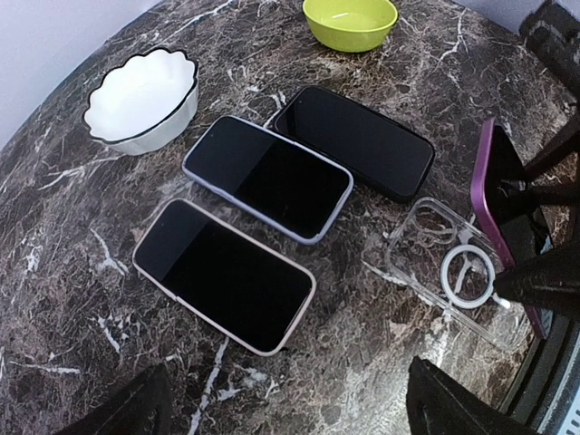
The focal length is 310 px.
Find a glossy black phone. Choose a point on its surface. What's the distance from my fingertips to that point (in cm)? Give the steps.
Where the fingertips would meet: pixel (289, 383), depth ~ 9.2 cm
Glossy black phone: pixel (252, 294), depth ~ 23.3 cm
Ahead = object depth - fingertip depth = 23.3 - 9.2 = 14.1 cm
Right of the fingertips ~ -2.5 cm
Down from the fingertips ~ 0.3 cm
Total distance = sqrt(ahead**2 + right**2 + down**2) = sqrt(14.1**2 + (-2.5)**2 + 0.3**2) = 14.3 cm
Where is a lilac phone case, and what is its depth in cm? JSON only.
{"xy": [488, 224], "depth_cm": 11.4}
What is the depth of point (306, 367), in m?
0.22
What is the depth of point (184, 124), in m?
0.30
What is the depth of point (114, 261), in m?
0.27
